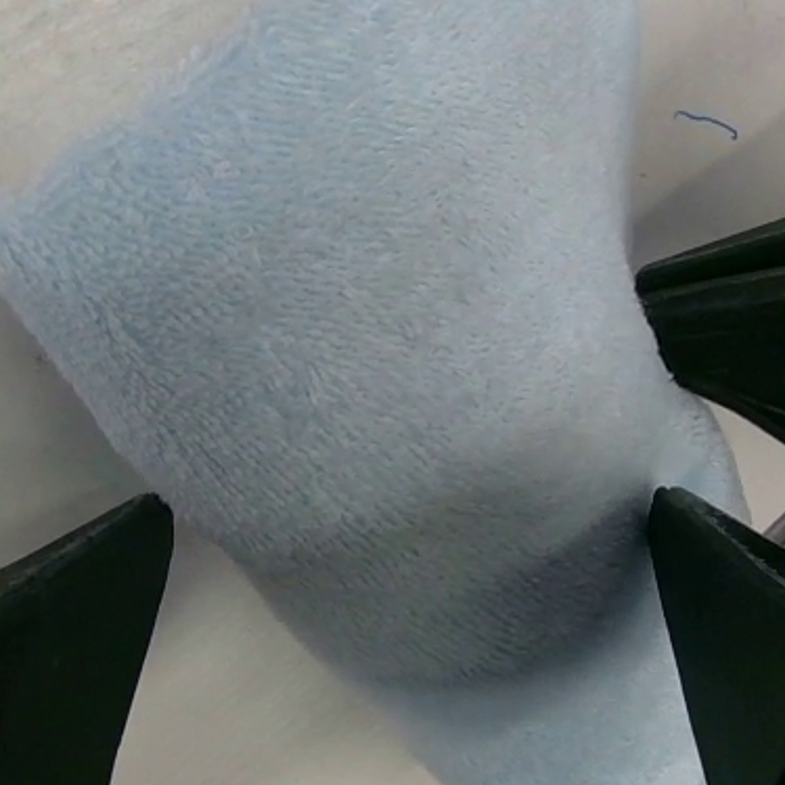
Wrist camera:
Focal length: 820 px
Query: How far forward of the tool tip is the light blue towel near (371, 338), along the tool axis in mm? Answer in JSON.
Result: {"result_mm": 8}
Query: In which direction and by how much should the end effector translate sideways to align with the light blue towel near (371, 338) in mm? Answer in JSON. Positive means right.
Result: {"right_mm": -5}
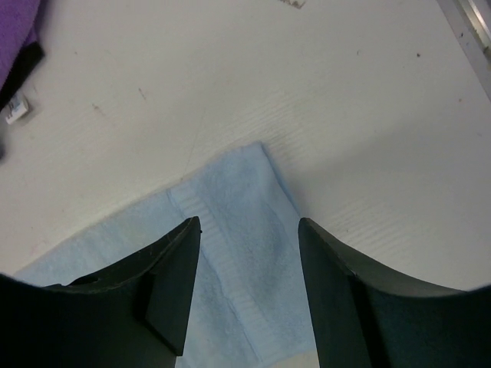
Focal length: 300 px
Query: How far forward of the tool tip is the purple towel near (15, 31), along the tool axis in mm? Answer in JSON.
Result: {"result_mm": 166}
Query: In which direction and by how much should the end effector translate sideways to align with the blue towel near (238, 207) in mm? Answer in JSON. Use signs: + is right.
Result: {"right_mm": -9}
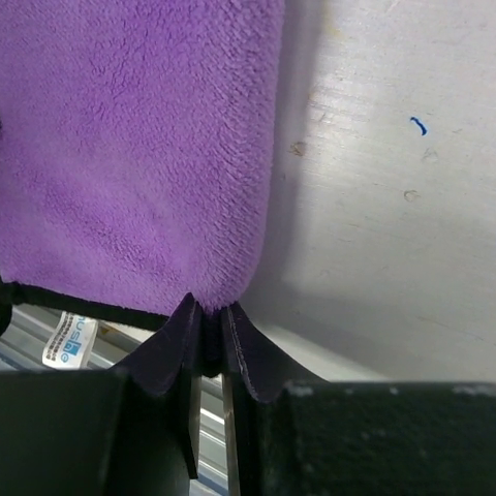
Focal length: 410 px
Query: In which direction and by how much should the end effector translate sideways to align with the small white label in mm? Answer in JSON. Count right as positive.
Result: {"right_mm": -63}
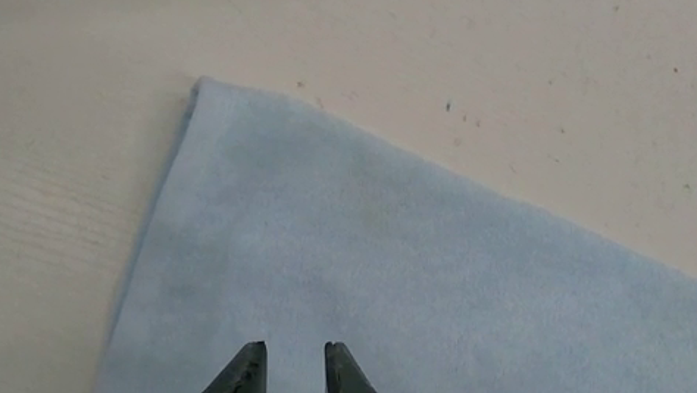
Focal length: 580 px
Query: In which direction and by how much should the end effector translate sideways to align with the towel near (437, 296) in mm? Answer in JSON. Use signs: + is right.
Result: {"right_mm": 61}
